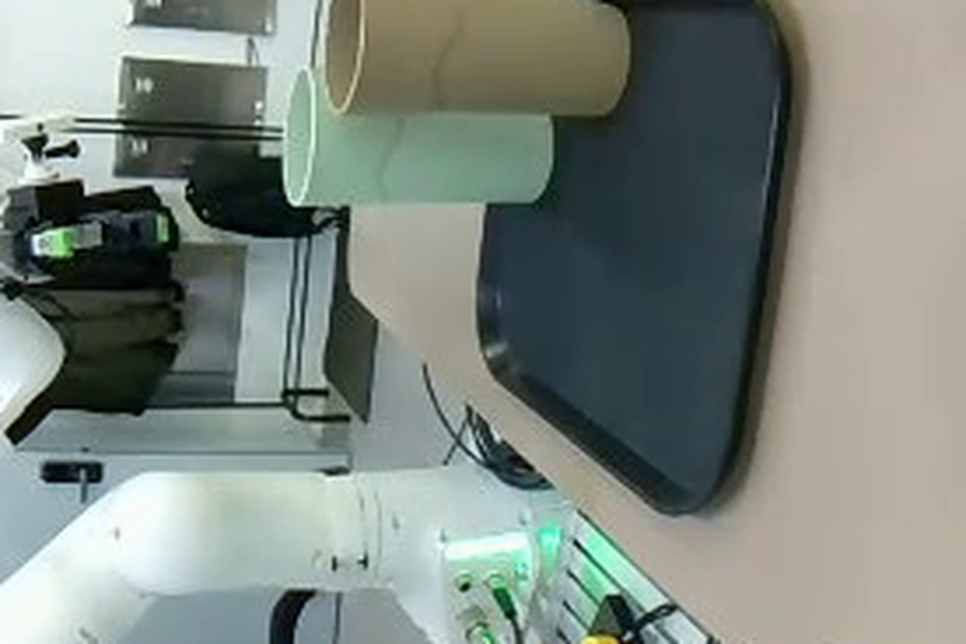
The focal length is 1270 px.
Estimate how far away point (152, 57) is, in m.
4.286
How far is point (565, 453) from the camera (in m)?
0.763
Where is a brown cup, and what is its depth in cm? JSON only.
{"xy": [414, 36], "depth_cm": 63.6}
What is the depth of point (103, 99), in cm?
427.7
